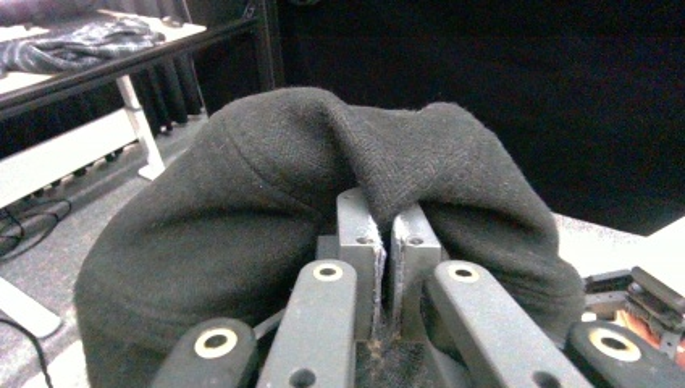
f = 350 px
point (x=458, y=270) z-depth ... 7.4 centimetres
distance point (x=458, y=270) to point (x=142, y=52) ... 115.7 centimetres
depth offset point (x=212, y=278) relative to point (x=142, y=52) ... -88.1 centimetres
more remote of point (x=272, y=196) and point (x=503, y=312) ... point (x=272, y=196)
